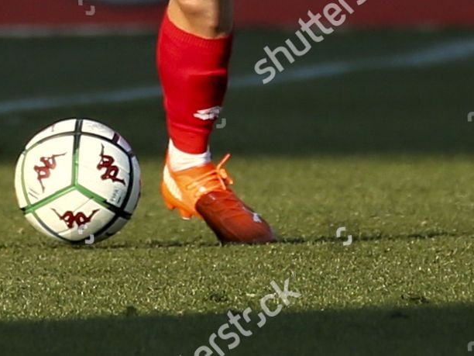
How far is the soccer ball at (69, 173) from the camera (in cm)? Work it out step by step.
Edges: (13, 181), (141, 181)
Real span ~ 23.8 cm
Span in pixels = 141 - 13 = 128 px
Focal length ~ 3900 px
Depth = focal length * real span / span in pixels = 3900 * 23.8 / 128 = 725.2 cm
